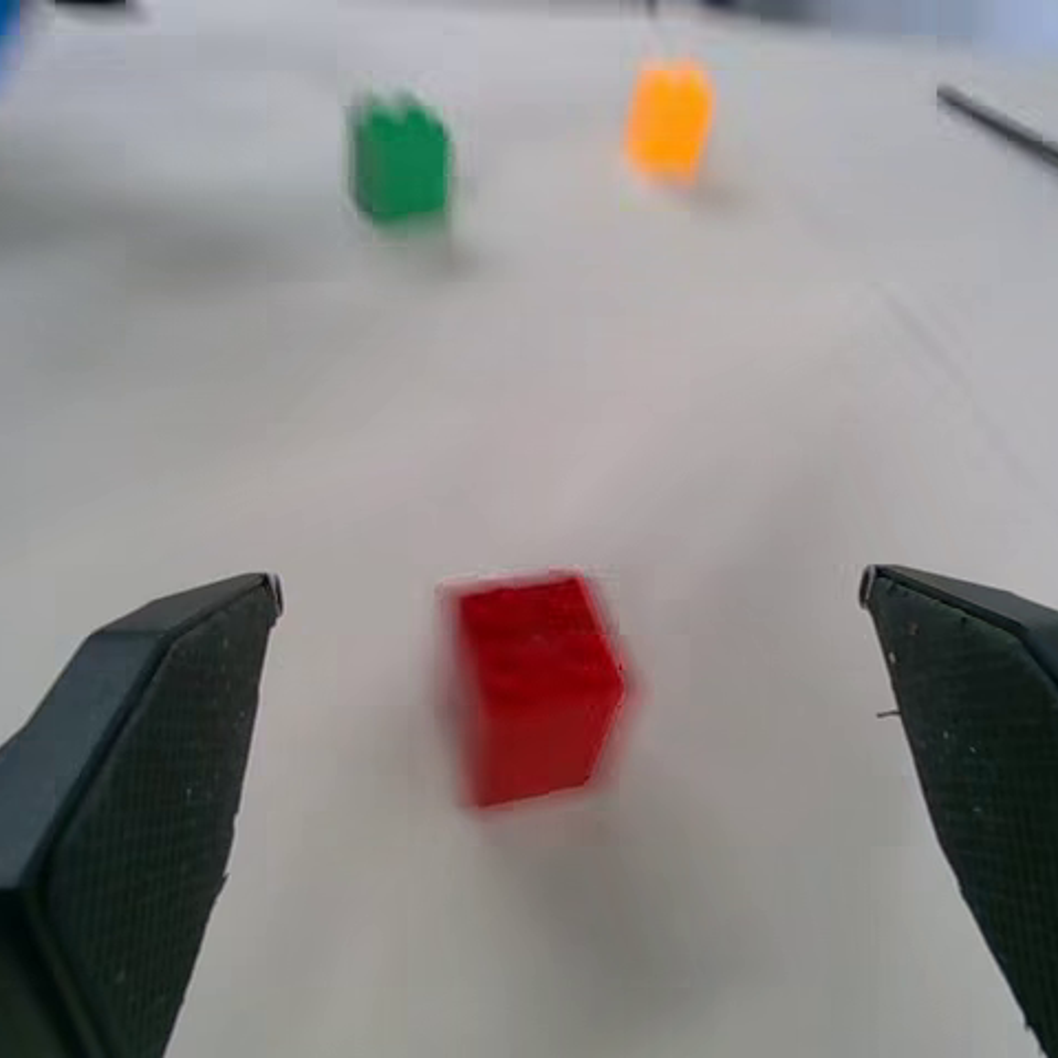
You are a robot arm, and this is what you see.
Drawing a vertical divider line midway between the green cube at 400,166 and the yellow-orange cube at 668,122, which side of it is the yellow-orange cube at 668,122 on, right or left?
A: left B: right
B
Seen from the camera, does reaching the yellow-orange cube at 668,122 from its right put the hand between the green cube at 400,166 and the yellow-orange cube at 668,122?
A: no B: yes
A
